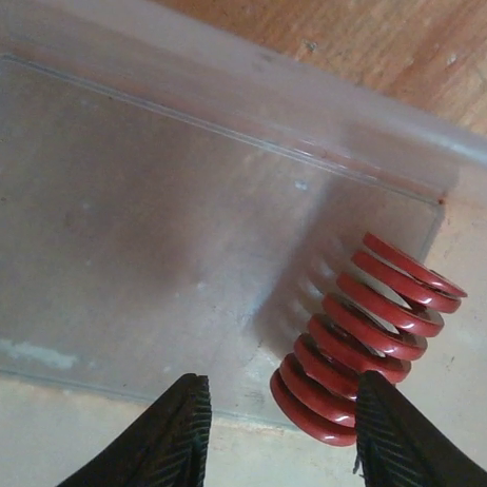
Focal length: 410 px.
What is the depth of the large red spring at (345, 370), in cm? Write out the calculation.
True size: about 5.2 cm
Edges: (305, 431), (418, 262)
Apparent size = sqrt((418 - 305)^2 + (431 - 262)^2) = 203 px
Distance from the camera = focal length * true size / apparent size = 410 * 5.2 / 203 = 10.5 cm
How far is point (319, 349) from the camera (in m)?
0.110
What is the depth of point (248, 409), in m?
0.137
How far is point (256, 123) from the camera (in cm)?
10.7
